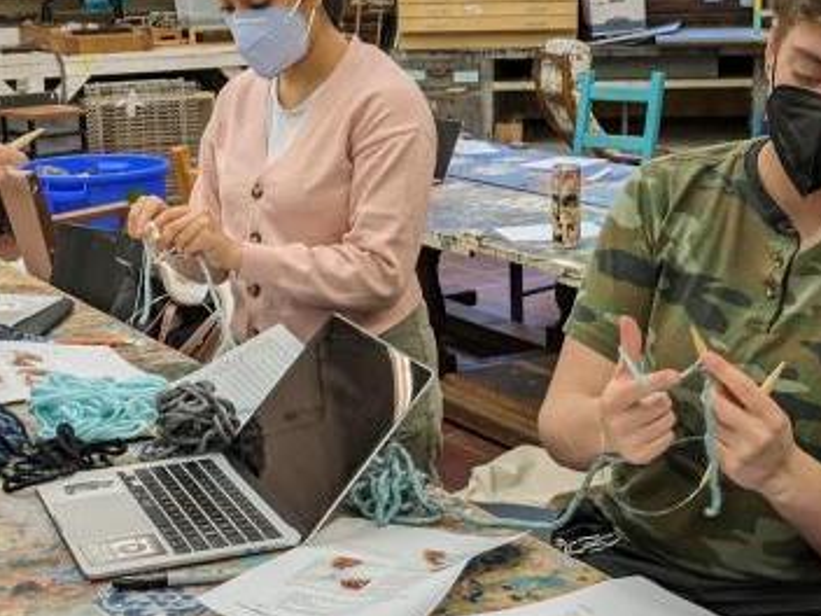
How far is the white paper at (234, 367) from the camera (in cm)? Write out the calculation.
Edge pixels: (280, 325), (222, 398)
Physical span ≈ 14.3 cm
Span in the image = sqrt((280 - 222)^2 + (398 - 325)^2) = 93 px
Focal length ≈ 1280 px
Distance = focal length * physical span / span in the image = 1280 * 14.3 / 93 = 196.8 cm
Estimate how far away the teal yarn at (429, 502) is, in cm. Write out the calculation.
Edge pixels: (357, 480), (584, 502)
Physical span ≈ 28.7 cm
Span in the image = sqrt((584 - 357)^2 + (502 - 480)^2) = 228 px
Distance = focal length * physical span / span in the image = 1280 * 28.7 / 228 = 161.1 cm
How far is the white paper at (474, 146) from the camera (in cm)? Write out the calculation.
Edge pixels: (454, 147), (500, 147)
Physical span ≈ 17.7 cm
Span in the image = 500 - 454 = 46 px
Distance = focal length * physical span / span in the image = 1280 * 17.7 / 46 = 492.5 cm
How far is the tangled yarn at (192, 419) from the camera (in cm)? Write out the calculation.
Edge pixels: (155, 422), (240, 423)
Physical span ≈ 11.9 cm
Span in the image = sqrt((240 - 155)^2 + (423 - 422)^2) = 85 px
Distance = focal length * physical span / span in the image = 1280 * 11.9 / 85 = 179.2 cm
